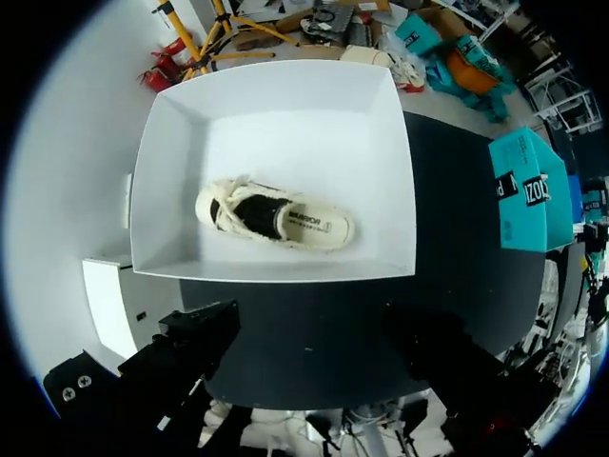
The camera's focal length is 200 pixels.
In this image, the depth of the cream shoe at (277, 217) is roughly 258mm.
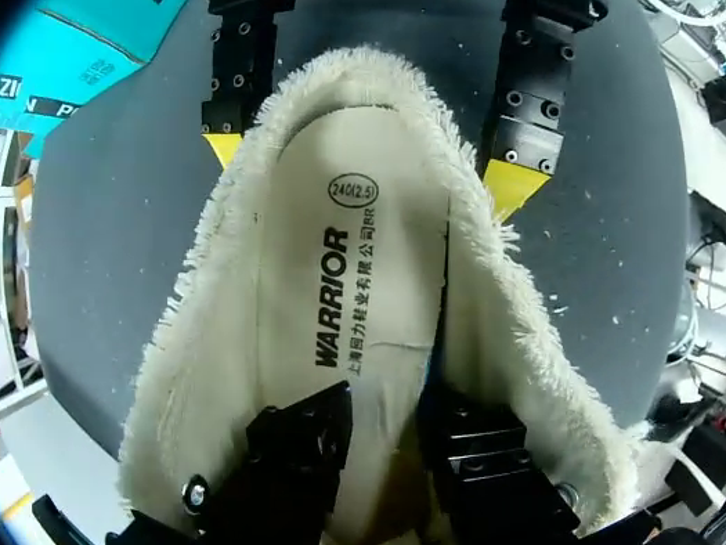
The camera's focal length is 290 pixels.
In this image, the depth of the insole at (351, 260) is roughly 99mm.
